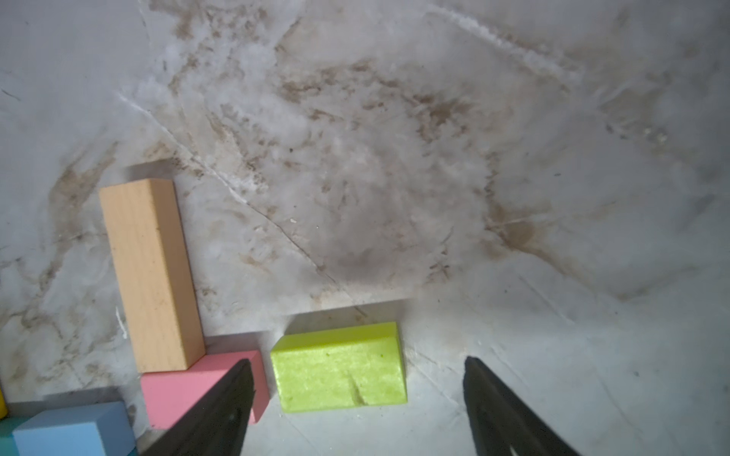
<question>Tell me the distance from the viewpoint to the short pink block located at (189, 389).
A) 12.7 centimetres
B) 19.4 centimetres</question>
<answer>A</answer>
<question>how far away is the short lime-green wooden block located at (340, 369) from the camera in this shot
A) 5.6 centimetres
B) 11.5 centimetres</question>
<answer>B</answer>
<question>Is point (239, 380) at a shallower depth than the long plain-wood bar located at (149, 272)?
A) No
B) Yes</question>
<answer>B</answer>
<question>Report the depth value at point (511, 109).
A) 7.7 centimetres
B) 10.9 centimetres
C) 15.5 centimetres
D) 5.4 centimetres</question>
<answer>B</answer>
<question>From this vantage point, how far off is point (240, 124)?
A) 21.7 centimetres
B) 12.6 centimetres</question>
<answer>B</answer>
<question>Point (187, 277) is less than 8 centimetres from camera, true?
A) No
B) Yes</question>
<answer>A</answer>
